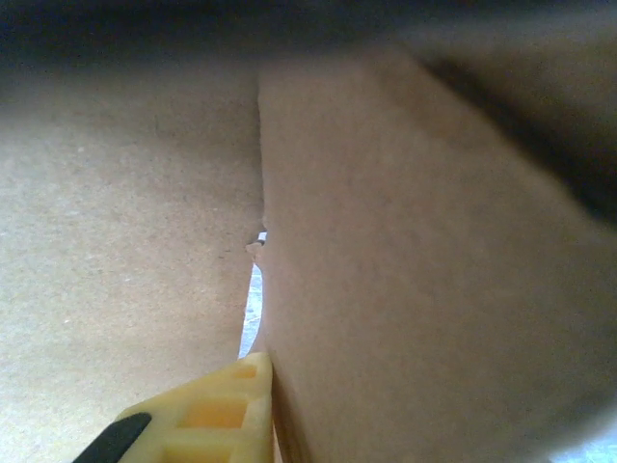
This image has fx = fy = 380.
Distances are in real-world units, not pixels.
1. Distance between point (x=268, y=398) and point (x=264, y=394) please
~0.2 centimeters
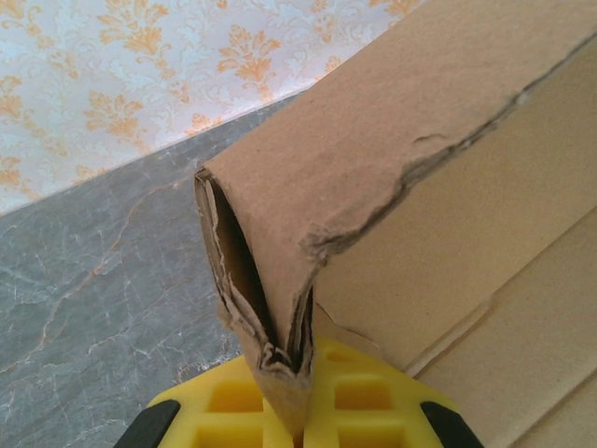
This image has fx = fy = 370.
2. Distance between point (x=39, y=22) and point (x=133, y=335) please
~24.6 centimeters
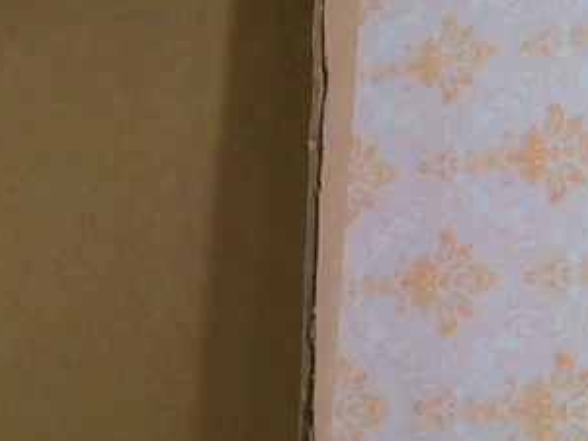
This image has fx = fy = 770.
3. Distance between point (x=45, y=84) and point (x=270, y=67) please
~5.8 centimeters
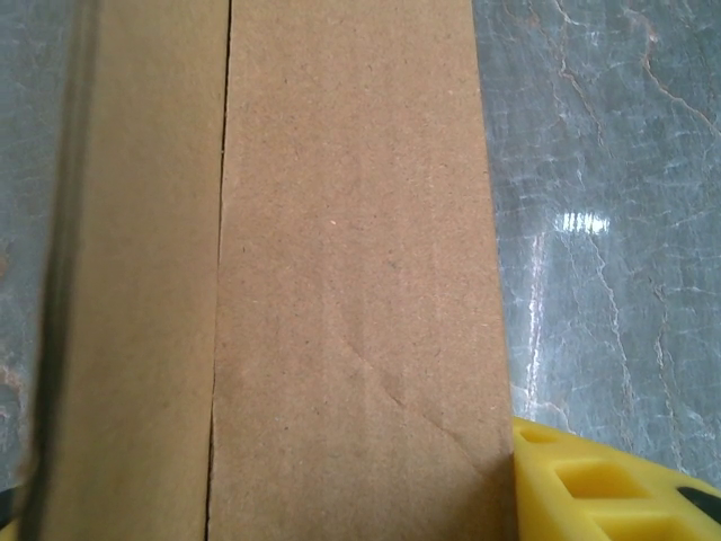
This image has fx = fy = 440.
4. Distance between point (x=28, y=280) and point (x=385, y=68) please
~24.5 centimeters
